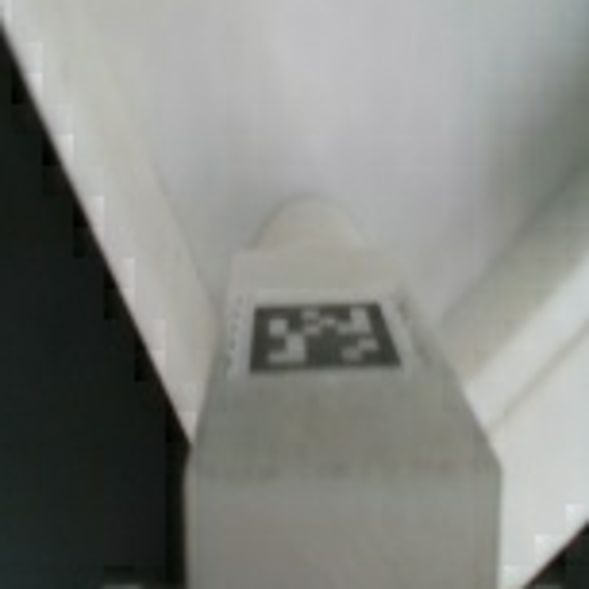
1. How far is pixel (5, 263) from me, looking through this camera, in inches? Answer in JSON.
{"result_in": 6.0}
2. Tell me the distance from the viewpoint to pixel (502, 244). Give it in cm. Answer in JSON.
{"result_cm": 14.3}
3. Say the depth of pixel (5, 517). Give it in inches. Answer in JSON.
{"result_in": 6.5}
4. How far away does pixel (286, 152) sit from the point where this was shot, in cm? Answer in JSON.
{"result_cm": 14.2}
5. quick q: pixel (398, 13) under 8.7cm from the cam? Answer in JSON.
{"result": false}
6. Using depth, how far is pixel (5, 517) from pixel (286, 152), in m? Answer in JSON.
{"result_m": 0.095}
